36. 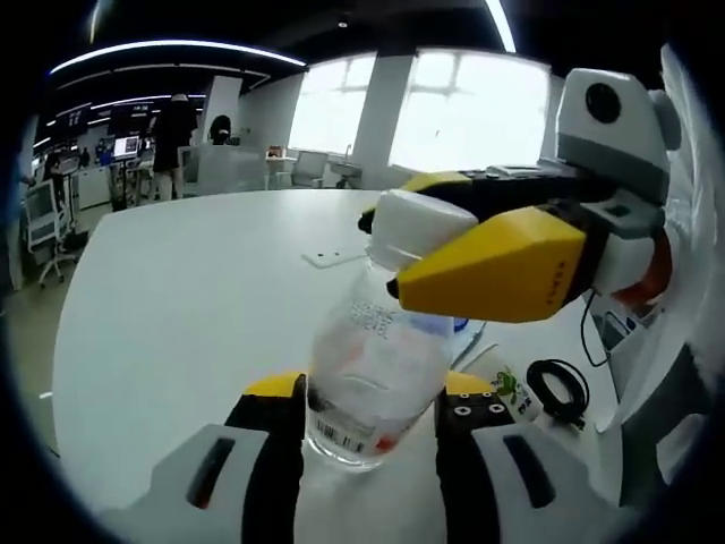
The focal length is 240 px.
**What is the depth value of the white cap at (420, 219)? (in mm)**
58 mm

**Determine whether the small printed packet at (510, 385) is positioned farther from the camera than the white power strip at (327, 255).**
nope

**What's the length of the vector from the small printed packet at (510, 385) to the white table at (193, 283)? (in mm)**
384 mm

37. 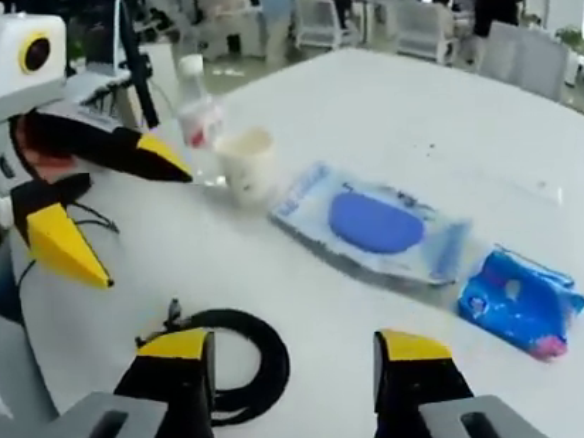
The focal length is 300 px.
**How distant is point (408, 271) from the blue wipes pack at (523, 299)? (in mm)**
125 mm

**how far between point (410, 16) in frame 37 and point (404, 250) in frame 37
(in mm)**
2770 mm

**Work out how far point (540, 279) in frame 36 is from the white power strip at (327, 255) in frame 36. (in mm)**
408 mm

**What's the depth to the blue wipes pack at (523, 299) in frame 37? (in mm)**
215 mm

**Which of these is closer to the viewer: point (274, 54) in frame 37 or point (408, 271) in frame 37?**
point (408, 271) in frame 37

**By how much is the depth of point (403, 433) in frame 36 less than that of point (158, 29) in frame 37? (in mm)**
3811 mm

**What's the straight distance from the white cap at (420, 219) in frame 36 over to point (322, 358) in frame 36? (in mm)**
58 mm

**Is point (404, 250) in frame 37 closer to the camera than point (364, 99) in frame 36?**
yep

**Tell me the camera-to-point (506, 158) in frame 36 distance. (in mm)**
2014 mm

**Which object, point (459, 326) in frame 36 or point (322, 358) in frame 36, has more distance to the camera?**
point (459, 326) in frame 36

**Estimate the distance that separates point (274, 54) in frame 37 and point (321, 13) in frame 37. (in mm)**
1054 mm

